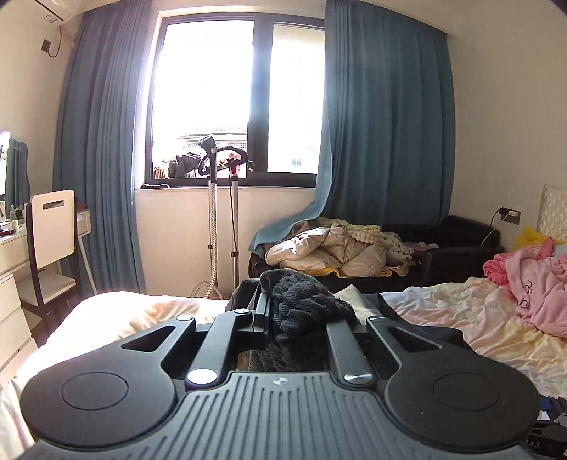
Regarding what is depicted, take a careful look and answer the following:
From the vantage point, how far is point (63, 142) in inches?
53.17

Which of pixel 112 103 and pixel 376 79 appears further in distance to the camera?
pixel 376 79

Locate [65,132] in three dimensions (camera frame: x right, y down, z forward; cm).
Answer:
(-155.6, -76.2, 133.8)

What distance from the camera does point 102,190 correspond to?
4.901 ft

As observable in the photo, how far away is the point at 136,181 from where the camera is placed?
161.2 centimetres

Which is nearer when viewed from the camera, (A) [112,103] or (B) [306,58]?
(A) [112,103]

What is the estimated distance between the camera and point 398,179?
1780 millimetres

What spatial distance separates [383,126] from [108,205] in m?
1.972

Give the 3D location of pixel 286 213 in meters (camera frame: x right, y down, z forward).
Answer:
(0.044, -0.161, 1.791)

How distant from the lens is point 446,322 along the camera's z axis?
597 mm

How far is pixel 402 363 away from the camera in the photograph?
6.3 cm

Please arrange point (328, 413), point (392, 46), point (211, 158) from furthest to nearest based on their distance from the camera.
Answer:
point (392, 46)
point (211, 158)
point (328, 413)

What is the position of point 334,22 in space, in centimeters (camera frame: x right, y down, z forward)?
(39.0, -153.9, 140.8)

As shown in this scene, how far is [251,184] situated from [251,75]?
82.1 centimetres

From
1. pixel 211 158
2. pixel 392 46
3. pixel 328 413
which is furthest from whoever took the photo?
pixel 392 46

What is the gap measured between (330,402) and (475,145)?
2.204 meters

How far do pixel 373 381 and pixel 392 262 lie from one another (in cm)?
146.5

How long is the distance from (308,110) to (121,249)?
5.439 ft

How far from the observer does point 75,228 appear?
110.3cm

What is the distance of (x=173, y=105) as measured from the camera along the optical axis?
1.693m

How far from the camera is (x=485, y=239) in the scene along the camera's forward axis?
131.4 centimetres

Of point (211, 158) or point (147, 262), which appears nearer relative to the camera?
point (211, 158)

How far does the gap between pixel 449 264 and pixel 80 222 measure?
217.7cm
